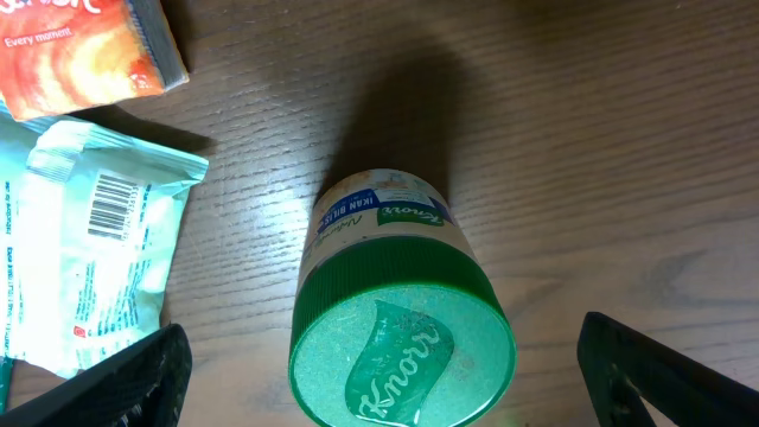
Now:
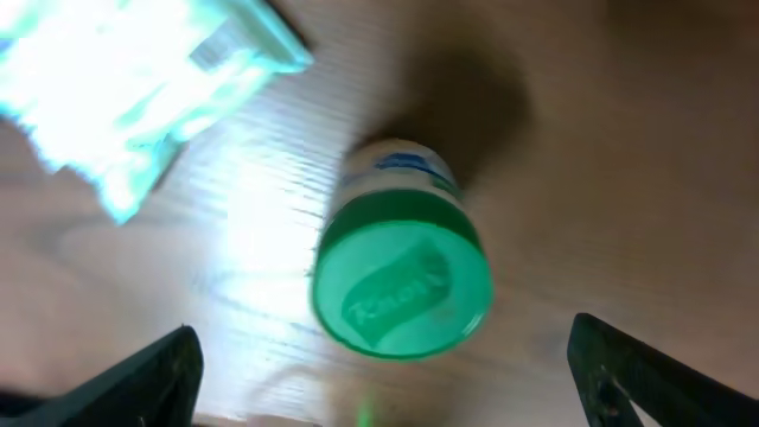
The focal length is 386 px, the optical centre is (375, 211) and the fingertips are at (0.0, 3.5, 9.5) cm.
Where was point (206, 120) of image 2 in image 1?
[161, 268]
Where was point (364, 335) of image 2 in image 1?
[398, 421]
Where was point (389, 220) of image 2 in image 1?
[332, 303]
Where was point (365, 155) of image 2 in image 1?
[319, 216]
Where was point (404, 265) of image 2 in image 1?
[384, 338]
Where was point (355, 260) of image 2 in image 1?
[327, 357]
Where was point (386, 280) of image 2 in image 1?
[375, 362]
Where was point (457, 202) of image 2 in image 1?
[422, 222]
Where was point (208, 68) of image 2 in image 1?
[117, 227]
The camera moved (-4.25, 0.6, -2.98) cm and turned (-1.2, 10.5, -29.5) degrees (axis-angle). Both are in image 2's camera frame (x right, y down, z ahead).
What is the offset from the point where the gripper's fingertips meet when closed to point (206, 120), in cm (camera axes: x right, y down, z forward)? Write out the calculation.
In image 1: (161, 268)
Lens distortion: small
Without the rotation = (161, 268) rotated by (1.2, -10.5, 29.5) degrees = (61, 120)
Parallax in x = 61 - 206 = -145 px
Pixels from centre = 61 - 375 = -314 px
Depth = (focal length × move right - pixels from centre × move ahead) / parallax = (386 × (-4.25) - (-314) × (-2.98)) / (-145) = (-1640.5 - 935.72) / (-145) = -2576.22 / (-145) = 17.8 cm
Right of the camera = (x - centre x) × depth / focal length = (206 - 375) × 17.8 / 386 = -7.8 cm
Down from the camera = (y - centre y) × depth / focal length = (120 - 211) × 17.8 / 386 = -4.2 cm
From the fingertips = (right, down, depth) - fingertips = (-7.8, -4.2, 17.8) - (0.0, 3.5, 9.5) = (-7.8, -7.7, 8.3) cm
Between the fingers? no
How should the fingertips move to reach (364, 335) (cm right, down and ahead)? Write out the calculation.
In image 1: (398, 421)
Lens distortion: small
Without the rotation = (398, 421) rotated by (1.2, -10.5, 29.5) degrees = (223, 383)
Parallax in x = 223 - 364 = -141 px
Pixels from centre = 223 - 375 = -152 px
Depth = (focal length × move right - pixels from centre × move ahead) / parallax = (386 × (-4.25) - (-152) × (-2.98)) / (-141) = (-1640.5 - 452.96) / (-141) = -2093.46 / (-141) = 14.8 cm
Right of the camera = (x - centre x) × depth / focal length = (364 - 375) × 14.8 / 386 = -0.4 cm
Down from the camera = (y - centre y) × depth / focal length = (335 - 211) × 14.8 / 386 = 4.8 cm
From the fingertips = (right, down, depth) - fingertips = (-0.4, 4.8, 14.8) - (0.0, 3.5, 9.5) = (-0.4, 1.3, 5.3) cm
Between the fingers? no
